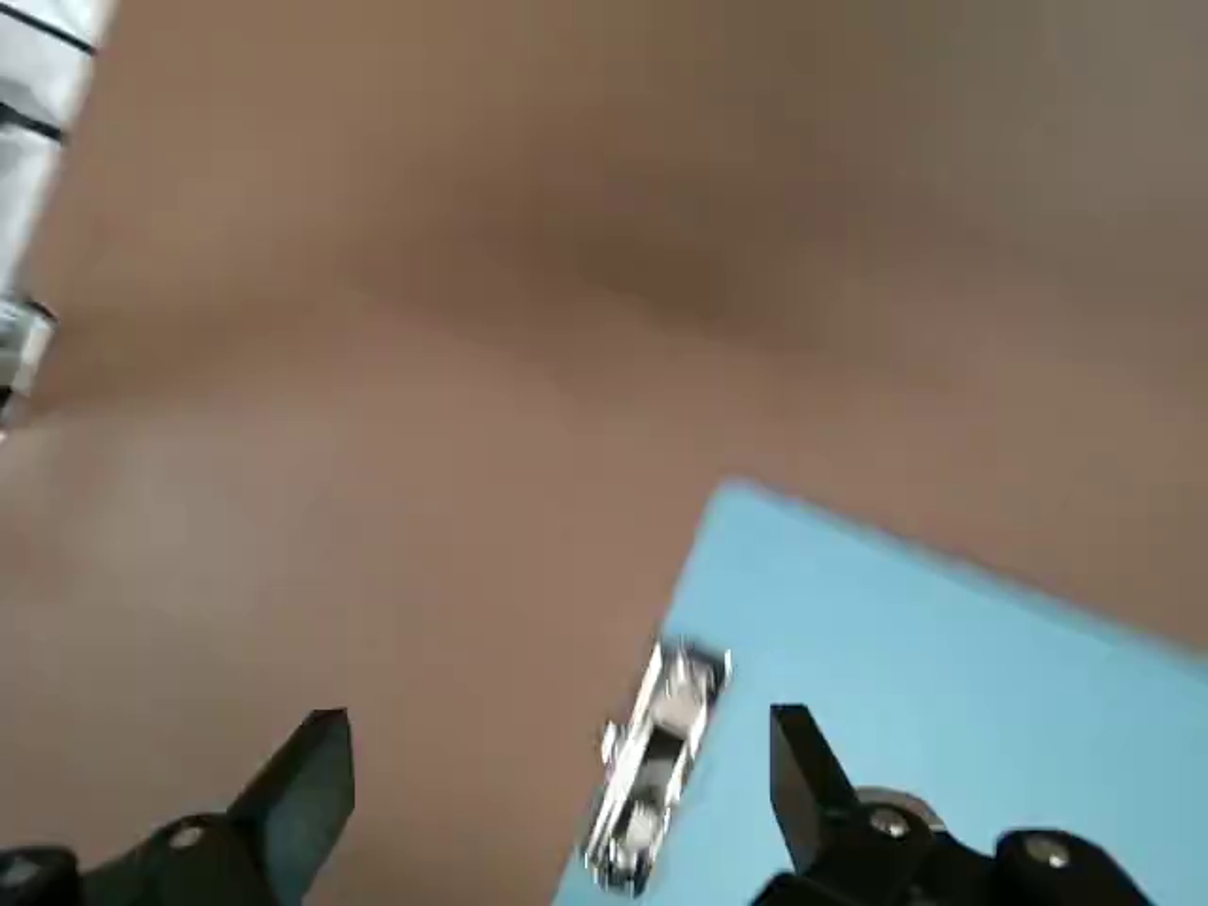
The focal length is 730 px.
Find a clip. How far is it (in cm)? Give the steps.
Location: (650, 755)
Endpoints: (602, 745), (688, 780)
Apparent span = sqrt((688 - 602)^2 + (780 - 745)^2) = 93 px
Actual span ≈ 3.5 cm
Distance from the camera = focal length * actual span / apparent span = 730 * 3.5 / 93 = 27.5 cm
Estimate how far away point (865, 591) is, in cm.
26.4
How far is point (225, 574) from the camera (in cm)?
33.0
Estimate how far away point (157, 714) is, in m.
0.338
